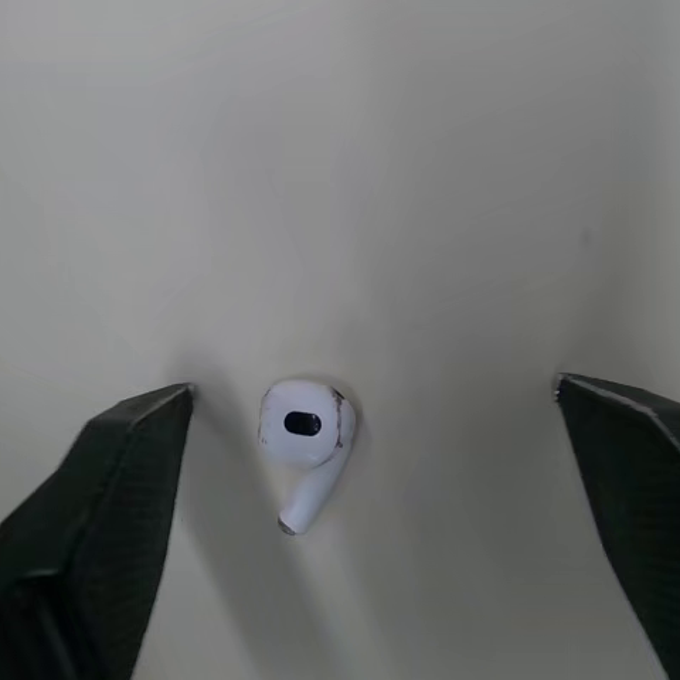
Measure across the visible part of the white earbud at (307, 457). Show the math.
Real span ≈ 1.4 cm
Edges: (269, 457), (347, 457)
Span in pixels = 347 − 269 = 78 px
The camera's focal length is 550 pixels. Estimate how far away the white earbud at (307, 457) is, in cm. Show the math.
Distance = focal length × real span / span in pixels = 550 × 1.4 / 78 = 9.9 cm
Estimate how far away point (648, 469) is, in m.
0.072
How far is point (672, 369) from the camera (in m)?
0.093
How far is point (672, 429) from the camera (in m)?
0.069
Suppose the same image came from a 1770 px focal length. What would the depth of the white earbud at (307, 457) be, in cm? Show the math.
Distance = focal length × real span / span in pixels = 1770 × 1.4 / 78 = 31.8 cm
